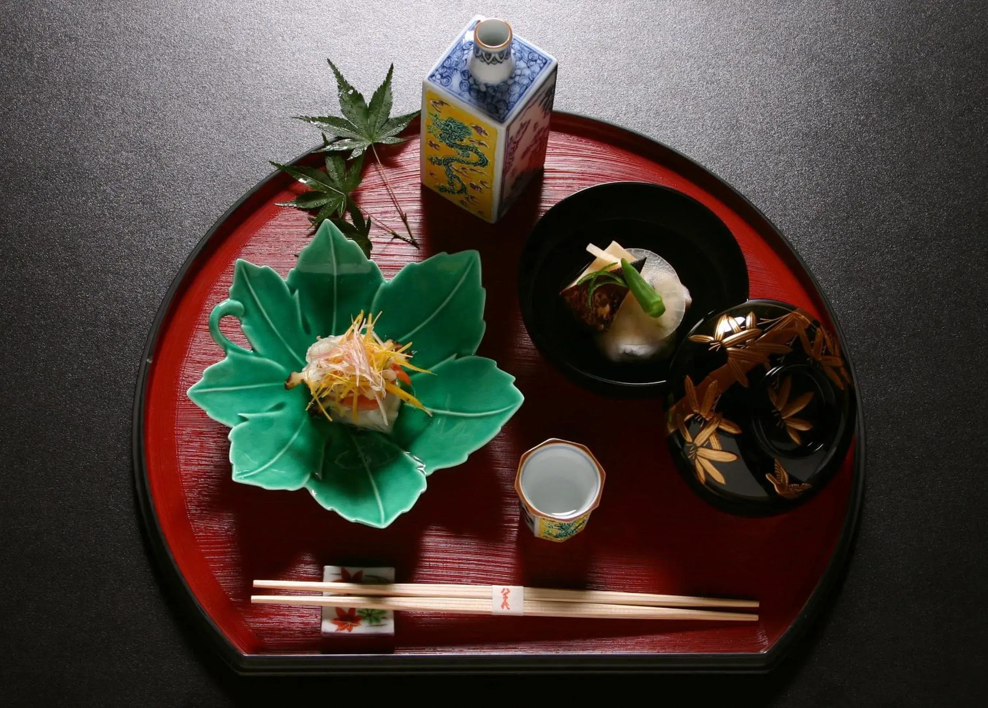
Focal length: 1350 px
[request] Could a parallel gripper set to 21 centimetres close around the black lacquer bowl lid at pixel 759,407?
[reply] Yes
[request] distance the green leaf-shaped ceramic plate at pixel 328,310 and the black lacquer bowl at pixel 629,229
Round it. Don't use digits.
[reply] Sixteen centimetres
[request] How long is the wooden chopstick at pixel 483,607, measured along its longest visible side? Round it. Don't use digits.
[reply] Twenty-four centimetres
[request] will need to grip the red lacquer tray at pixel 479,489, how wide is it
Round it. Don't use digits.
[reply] Thirty-six centimetres
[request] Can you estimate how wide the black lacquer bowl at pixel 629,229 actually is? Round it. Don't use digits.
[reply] Eleven centimetres
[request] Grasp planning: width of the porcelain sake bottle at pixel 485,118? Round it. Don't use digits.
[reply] Six centimetres
